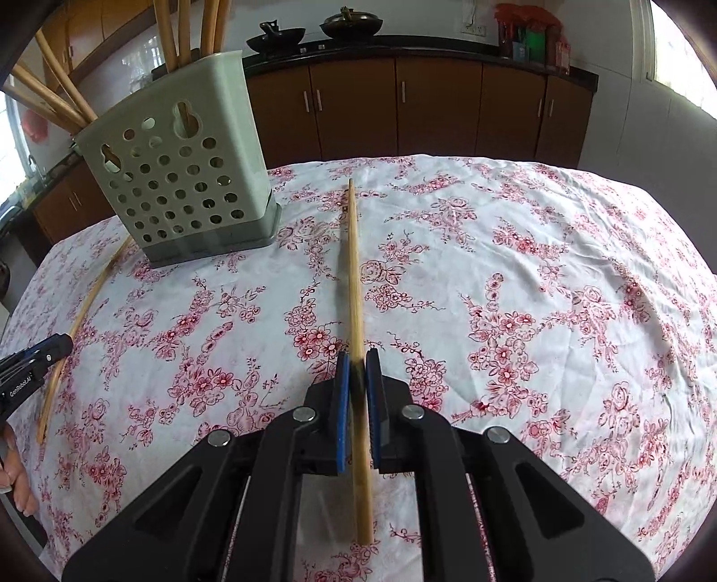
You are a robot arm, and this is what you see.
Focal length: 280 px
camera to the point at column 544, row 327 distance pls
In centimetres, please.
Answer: 13.3 cm
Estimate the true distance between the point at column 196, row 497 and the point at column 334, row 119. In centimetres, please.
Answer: 135.4 cm
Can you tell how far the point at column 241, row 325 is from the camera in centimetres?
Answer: 15.2 cm
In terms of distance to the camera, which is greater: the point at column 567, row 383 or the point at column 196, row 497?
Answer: the point at column 567, row 383
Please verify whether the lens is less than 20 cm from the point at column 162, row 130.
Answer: yes
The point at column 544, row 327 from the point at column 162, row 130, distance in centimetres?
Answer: 25.6 cm
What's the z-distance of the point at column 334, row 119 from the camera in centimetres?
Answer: 110.1 cm
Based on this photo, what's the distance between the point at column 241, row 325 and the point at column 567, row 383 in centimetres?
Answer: 18.6 cm
